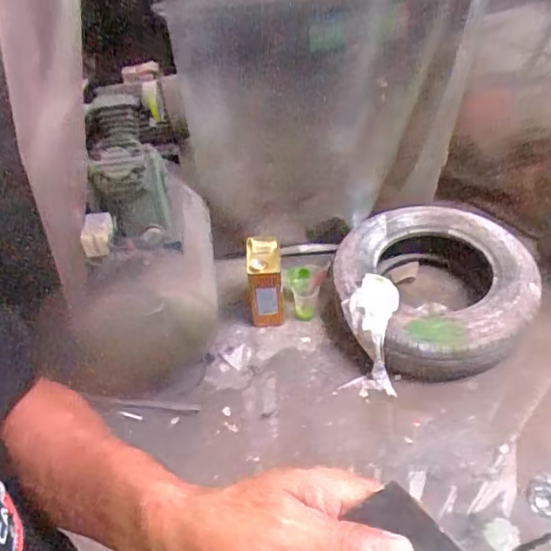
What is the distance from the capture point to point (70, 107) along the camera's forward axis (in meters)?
1.05

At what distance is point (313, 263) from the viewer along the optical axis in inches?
75.37

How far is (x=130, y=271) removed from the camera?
125.2cm

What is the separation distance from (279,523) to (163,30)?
1.33 m

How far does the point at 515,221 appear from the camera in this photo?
2165mm

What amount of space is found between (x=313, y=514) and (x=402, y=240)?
5.265 ft

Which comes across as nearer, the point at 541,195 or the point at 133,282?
the point at 133,282

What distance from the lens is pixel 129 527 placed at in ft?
0.99

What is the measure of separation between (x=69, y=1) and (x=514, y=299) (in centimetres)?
132.2

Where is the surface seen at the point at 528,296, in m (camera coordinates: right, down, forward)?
(0.716, 0.059, 1.542)

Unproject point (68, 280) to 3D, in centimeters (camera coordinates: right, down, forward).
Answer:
(-49.8, 1.3, 128.9)

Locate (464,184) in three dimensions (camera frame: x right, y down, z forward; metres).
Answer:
(0.740, -0.358, 2.137)

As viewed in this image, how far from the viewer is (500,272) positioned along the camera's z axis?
5.296 ft

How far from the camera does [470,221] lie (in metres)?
1.77

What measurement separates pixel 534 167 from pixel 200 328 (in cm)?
145.6

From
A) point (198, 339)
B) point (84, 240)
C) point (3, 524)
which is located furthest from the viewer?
point (198, 339)

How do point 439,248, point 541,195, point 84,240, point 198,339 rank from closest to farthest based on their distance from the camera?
point 84,240, point 198,339, point 439,248, point 541,195

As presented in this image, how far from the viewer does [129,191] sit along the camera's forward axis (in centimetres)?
121.1

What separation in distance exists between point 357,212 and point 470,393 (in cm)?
79.7

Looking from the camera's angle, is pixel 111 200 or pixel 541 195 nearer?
pixel 111 200

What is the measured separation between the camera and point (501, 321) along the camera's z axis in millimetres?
1519

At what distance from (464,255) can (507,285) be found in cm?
22.6

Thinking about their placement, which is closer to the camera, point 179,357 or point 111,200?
point 111,200
